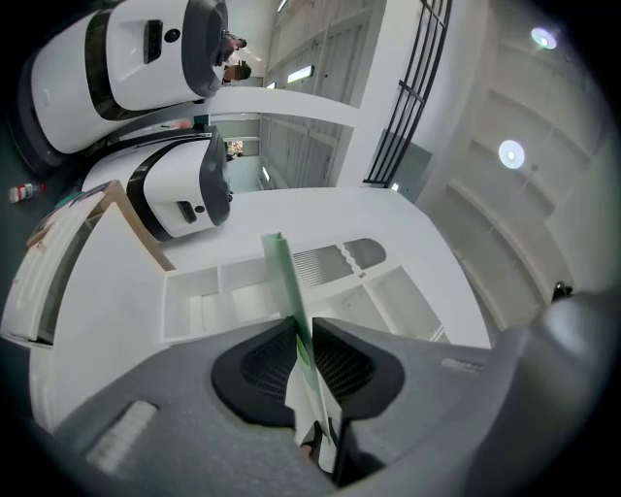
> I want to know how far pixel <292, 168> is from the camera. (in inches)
Close to 122.8 inches.
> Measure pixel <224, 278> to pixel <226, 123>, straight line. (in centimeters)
I get 660.9 centimeters.
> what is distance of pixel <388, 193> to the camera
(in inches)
Looks like 90.4 inches.
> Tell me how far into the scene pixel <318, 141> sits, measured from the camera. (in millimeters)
Maybe 2078 millimeters.
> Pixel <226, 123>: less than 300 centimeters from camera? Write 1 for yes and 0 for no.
0
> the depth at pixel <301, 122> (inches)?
Maybe 94.3 inches.
